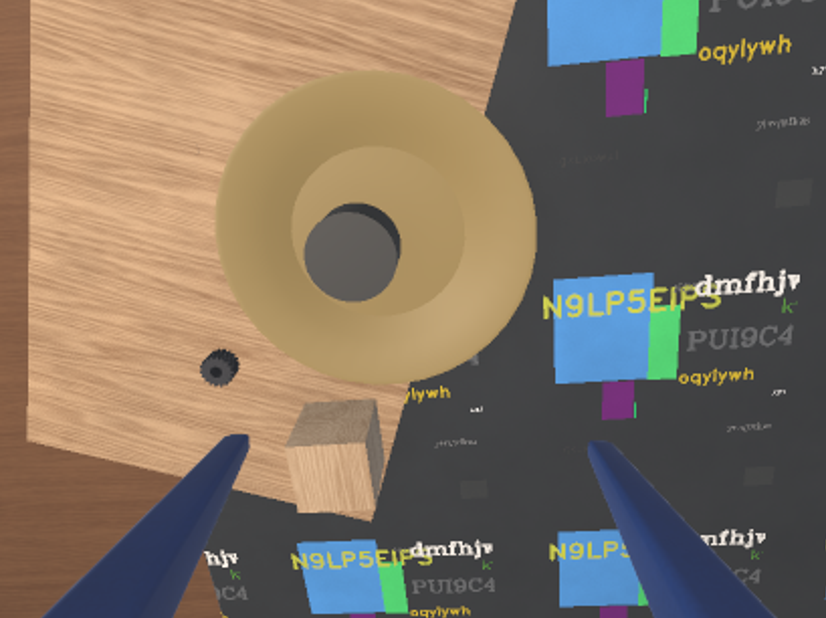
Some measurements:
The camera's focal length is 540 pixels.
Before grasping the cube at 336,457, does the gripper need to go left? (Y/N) Y
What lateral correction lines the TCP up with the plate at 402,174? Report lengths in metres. 0.012 metres left to line up with the plate at 402,174.
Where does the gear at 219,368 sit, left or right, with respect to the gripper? I'm going with left.
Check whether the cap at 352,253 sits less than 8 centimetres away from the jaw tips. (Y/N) N
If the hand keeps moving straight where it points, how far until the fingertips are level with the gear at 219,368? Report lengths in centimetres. Roughly 22.3 centimetres ahead of the tips.
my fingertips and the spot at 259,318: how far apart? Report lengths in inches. I'd put it at 9.2 inches.
